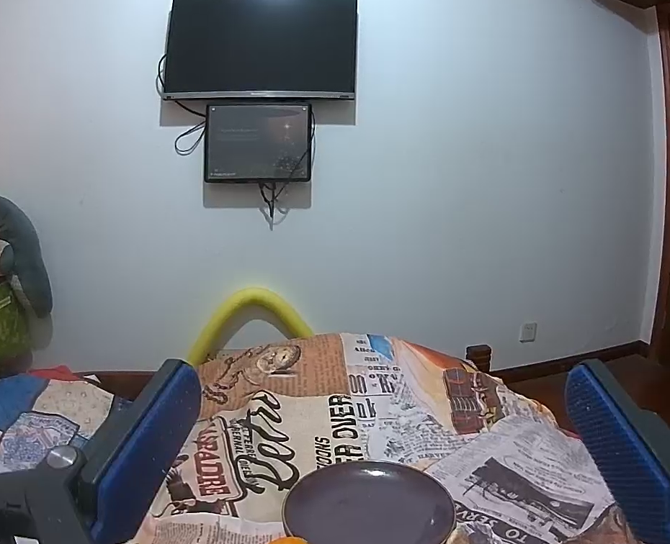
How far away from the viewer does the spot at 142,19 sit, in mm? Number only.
1432

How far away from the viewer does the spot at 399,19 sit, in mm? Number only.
1587

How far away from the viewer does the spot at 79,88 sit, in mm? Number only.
1447

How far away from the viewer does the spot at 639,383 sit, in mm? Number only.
1809

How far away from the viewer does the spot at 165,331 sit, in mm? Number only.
1690

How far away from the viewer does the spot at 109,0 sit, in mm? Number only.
1388

